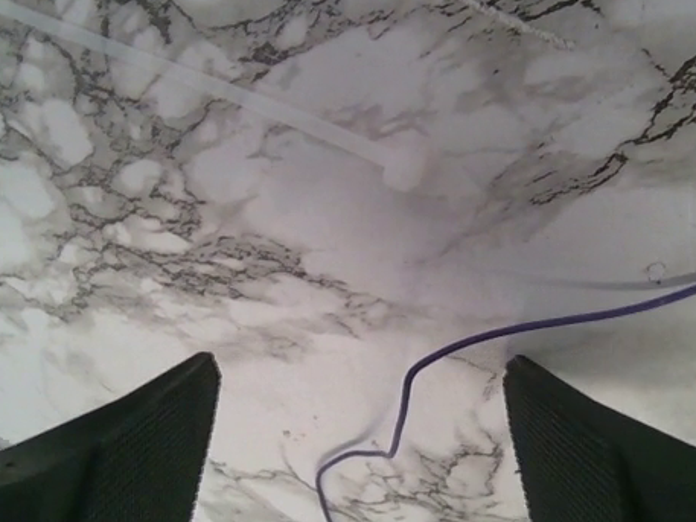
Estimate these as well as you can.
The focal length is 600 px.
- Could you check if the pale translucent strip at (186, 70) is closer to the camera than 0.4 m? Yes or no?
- yes
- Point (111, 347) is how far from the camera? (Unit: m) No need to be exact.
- 0.25 m
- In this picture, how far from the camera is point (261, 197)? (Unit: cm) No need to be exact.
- 17 cm
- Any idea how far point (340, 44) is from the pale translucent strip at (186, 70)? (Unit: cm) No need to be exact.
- 5 cm
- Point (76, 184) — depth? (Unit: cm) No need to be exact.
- 21 cm
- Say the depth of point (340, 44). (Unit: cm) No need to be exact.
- 13 cm
